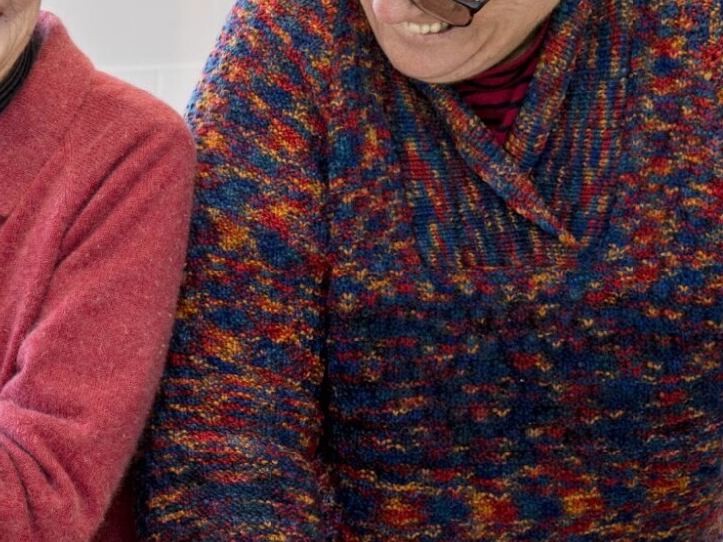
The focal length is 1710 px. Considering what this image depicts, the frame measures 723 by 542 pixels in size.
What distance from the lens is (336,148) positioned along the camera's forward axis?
1.16 meters

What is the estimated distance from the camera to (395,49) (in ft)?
3.80

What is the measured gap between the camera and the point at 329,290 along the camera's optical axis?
3.78 feet

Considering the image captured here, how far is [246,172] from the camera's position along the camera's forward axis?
1134 mm

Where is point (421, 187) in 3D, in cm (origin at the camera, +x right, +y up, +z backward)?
(4, 6, -117)

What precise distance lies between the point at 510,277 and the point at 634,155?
0.12 metres

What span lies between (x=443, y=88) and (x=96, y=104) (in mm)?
240

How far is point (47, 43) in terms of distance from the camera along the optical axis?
116 centimetres

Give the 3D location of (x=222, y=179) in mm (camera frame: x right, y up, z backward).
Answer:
(-92, 60, -1135)

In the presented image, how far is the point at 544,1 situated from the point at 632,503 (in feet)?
1.19

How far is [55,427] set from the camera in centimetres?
103

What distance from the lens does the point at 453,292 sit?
117 cm

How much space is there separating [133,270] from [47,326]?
7cm

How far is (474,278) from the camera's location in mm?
1168

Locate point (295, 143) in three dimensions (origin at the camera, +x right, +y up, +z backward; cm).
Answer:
(-4, 9, -115)

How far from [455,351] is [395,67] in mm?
197

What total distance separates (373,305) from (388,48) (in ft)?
0.57

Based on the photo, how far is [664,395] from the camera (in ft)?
4.08
